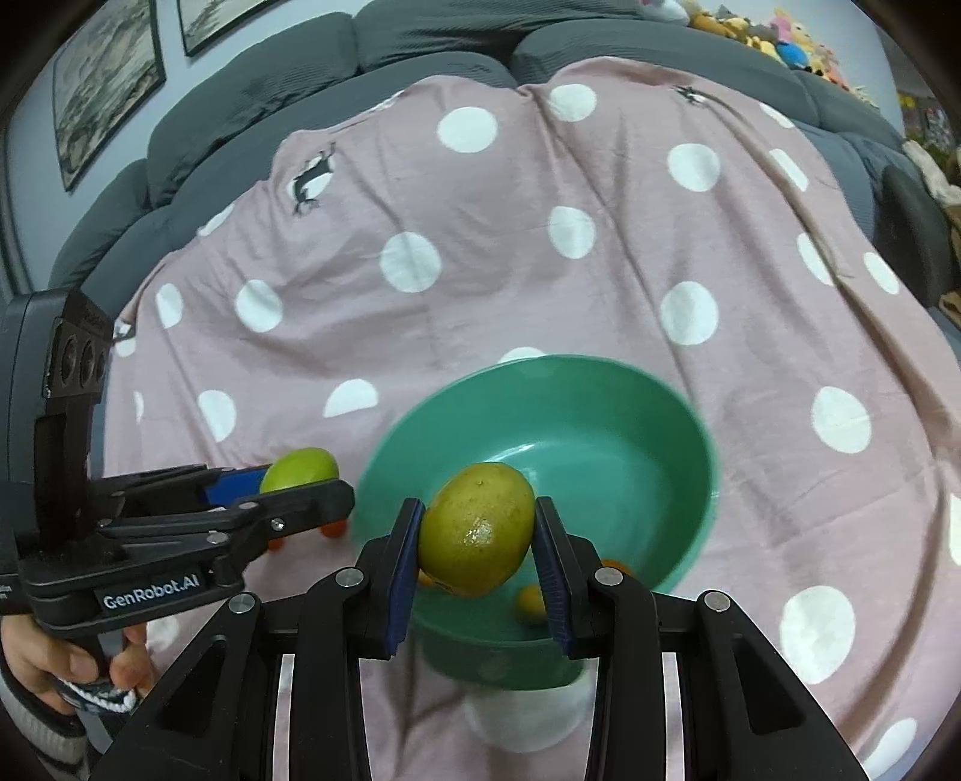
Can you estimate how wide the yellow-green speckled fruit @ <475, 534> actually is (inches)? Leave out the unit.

1.3

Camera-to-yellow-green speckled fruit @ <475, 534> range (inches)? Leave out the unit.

3.8

